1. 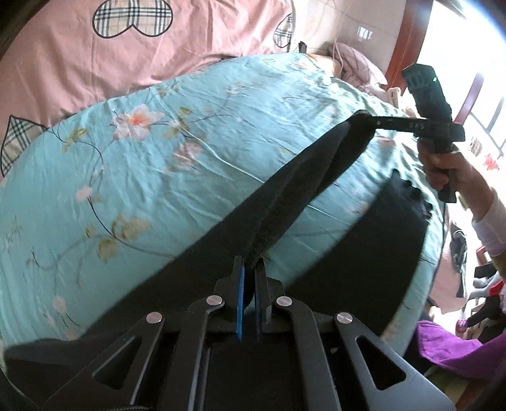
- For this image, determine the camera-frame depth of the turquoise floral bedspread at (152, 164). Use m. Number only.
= 0.268
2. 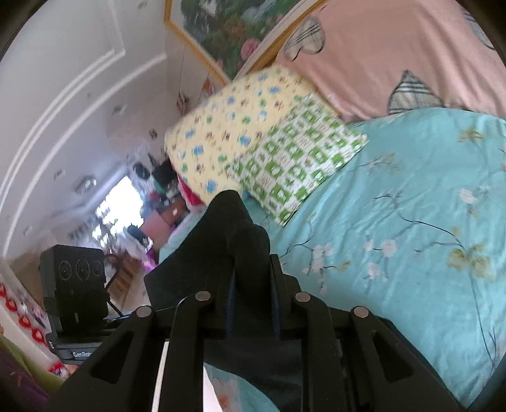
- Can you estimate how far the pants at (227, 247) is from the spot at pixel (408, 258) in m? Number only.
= 0.248
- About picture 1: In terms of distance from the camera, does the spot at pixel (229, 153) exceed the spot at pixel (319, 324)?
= Yes.
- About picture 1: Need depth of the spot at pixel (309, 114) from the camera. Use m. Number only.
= 0.344
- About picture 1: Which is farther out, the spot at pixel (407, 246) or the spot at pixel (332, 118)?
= spot at pixel (332, 118)
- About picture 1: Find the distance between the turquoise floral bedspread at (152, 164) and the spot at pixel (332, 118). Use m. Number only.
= 0.354
